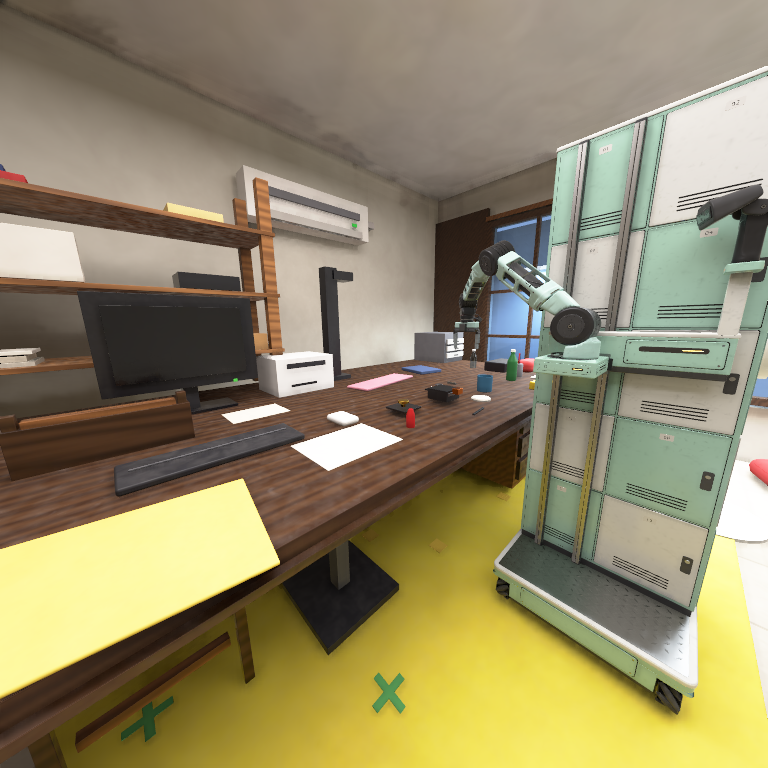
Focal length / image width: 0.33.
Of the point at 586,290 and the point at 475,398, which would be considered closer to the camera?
the point at 586,290

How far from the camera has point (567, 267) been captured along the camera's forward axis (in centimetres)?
101.1

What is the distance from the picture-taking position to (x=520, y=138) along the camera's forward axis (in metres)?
2.584

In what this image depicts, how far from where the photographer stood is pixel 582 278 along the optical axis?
3.312ft

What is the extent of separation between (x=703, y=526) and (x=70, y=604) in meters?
1.540

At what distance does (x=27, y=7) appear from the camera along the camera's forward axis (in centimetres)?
146.9

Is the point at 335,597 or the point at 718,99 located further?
the point at 335,597

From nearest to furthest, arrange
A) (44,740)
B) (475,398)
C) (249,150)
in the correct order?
(44,740)
(475,398)
(249,150)

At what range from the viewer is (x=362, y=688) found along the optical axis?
90.7 centimetres

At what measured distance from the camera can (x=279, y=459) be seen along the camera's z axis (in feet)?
2.981

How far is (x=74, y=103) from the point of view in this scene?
1.652 meters

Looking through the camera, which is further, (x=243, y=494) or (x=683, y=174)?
(x=683, y=174)

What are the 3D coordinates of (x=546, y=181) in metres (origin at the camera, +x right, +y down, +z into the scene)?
(1.694, -2.110, 2.989)

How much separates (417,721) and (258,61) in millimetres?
3261

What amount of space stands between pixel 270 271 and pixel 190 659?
5.751 ft

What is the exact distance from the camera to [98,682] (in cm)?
38.0

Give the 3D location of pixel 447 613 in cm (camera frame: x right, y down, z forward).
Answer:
(25.1, 90.9, 113.5)

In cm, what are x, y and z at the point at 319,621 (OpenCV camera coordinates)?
(-24.3, 89.6, 108.2)

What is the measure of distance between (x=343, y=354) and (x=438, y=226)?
2.300 meters

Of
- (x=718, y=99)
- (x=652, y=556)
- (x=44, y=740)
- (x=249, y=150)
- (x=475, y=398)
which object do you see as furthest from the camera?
(x=249, y=150)

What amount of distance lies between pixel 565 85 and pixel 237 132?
2.415 m

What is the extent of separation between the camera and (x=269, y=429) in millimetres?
1106

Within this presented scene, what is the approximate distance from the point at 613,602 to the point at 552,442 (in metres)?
0.566
